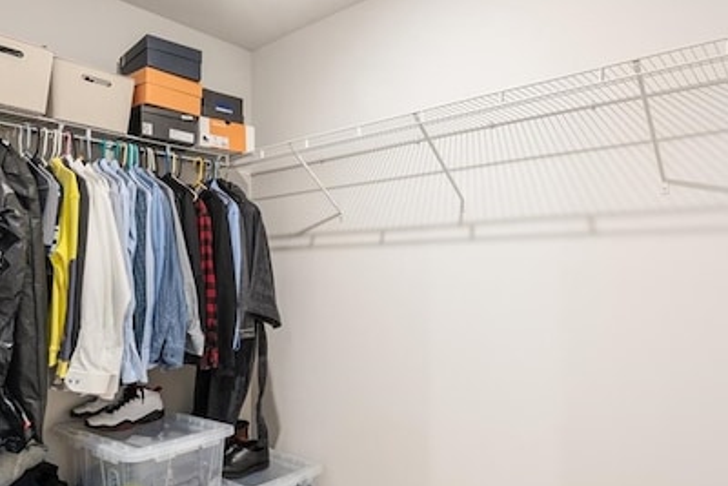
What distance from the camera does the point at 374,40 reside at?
8.19 ft

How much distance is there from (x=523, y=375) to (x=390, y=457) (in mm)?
785

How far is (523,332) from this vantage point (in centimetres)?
191

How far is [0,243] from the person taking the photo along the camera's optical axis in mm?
1884

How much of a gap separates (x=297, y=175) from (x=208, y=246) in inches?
24.0

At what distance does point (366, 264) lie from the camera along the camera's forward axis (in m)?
2.46

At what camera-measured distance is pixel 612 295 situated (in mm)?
1689

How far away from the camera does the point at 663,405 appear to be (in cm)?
156

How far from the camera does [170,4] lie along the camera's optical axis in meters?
2.71

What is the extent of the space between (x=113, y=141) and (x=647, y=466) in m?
2.49

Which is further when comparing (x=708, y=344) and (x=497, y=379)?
(x=497, y=379)

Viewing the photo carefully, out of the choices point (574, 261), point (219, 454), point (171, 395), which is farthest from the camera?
point (171, 395)

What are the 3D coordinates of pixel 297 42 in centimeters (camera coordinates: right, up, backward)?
(-33, 104, -290)

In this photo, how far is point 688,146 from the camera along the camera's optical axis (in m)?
1.55

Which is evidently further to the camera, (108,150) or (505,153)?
(108,150)

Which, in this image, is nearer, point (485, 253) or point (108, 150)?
point (485, 253)

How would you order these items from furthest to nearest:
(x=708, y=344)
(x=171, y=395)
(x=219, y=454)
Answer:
1. (x=171, y=395)
2. (x=219, y=454)
3. (x=708, y=344)

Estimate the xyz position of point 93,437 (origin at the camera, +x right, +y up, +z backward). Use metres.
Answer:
(-1.05, -0.77, -2.20)

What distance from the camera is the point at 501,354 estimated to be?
197 cm

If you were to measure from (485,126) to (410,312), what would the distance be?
0.83 metres

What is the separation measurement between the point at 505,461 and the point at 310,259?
1.34 m

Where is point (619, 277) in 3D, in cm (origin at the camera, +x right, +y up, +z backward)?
(85, -11, -168)

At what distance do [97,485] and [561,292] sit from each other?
1928 mm
